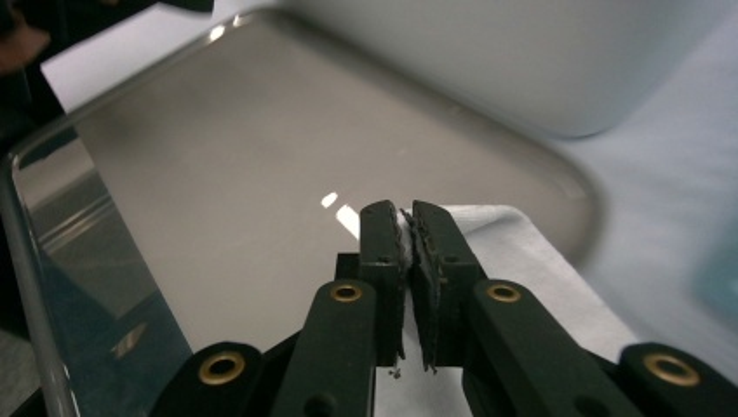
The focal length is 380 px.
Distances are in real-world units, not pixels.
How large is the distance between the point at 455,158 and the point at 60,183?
0.241 meters

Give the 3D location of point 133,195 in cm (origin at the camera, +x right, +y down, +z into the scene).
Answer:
(-13.6, -0.8, 21.8)

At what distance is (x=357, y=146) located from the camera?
209 mm

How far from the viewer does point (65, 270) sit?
0.639 feet

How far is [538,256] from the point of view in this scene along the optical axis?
0.449 feet

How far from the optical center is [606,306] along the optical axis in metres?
0.132

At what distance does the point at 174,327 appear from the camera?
0.166 m

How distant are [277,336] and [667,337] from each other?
14.4 centimetres

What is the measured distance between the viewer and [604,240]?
15.4 cm

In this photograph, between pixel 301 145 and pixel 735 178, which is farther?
pixel 301 145

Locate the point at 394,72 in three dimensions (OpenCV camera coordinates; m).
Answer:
(0.017, -0.087, 0.238)

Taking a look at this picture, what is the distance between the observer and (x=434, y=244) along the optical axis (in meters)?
0.083

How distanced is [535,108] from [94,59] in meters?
0.354

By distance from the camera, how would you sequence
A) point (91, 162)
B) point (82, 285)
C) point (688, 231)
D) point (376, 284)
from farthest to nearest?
point (91, 162) → point (82, 285) → point (688, 231) → point (376, 284)

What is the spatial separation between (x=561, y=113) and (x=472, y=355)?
138 millimetres

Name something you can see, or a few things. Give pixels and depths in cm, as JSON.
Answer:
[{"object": "tray", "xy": [216, 174], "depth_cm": 21.6}, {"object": "white sock", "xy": [523, 252], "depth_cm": 13.7}]

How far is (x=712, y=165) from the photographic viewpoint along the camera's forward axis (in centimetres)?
16.4

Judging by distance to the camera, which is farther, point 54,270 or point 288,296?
point 54,270
